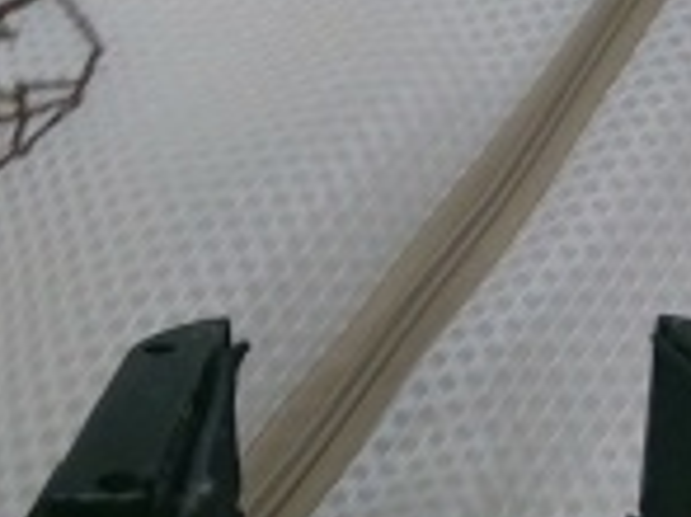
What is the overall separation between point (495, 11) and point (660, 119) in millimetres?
40

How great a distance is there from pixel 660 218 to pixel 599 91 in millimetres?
29

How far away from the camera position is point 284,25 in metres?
0.20

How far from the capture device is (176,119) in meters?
0.19

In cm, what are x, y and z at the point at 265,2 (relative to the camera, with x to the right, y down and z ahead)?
(-1.6, -5.0, 20.6)

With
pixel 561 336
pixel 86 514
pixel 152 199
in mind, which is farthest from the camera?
pixel 152 199

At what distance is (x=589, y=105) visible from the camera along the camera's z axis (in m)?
0.18

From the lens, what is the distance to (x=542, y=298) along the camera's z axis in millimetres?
160

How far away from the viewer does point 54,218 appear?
0.18 metres

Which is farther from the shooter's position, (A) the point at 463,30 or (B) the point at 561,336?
(A) the point at 463,30

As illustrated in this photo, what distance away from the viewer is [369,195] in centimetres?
17.5

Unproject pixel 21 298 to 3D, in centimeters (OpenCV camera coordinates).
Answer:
(-5.4, 0.7, 17.0)

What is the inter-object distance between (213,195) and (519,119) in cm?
5.6

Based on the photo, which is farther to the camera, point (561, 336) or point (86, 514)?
point (561, 336)

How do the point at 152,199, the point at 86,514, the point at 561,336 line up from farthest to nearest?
the point at 152,199
the point at 561,336
the point at 86,514

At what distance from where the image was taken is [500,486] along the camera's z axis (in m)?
0.14

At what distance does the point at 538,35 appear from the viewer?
195 mm

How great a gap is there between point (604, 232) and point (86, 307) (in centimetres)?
8.5

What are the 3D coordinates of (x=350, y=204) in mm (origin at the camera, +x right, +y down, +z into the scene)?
(1, -9, 173)

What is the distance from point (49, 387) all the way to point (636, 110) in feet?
0.36

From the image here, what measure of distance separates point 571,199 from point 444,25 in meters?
0.05

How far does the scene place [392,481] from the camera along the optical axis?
0.14 m

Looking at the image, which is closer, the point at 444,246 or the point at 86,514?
the point at 86,514
